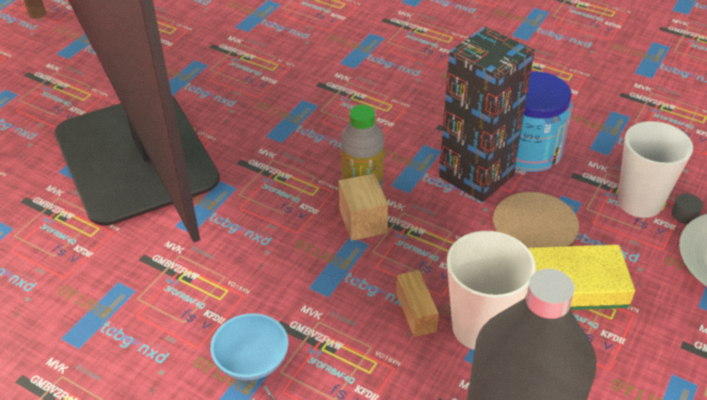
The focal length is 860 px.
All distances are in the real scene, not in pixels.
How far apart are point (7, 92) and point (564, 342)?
94.9 centimetres

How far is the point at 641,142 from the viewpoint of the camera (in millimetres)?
1036

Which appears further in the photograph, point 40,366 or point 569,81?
point 569,81

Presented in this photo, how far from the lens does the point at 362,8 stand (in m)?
1.38

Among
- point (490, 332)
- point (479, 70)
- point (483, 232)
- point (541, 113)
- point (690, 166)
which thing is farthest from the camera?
point (690, 166)

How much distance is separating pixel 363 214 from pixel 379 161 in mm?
79

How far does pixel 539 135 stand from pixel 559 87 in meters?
0.07

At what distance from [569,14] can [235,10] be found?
1.757 ft

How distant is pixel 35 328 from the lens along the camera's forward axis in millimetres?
934

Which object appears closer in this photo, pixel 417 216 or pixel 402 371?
pixel 402 371

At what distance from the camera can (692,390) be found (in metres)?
0.87

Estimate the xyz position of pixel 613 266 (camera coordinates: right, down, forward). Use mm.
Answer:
(288, 73, 950)

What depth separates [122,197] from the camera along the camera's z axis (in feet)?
3.49

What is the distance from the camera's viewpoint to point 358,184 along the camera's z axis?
40.14 inches

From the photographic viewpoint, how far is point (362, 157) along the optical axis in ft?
3.35

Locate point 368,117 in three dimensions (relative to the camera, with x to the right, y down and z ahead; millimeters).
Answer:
(18, -96, 998)

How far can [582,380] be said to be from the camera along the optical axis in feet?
1.97
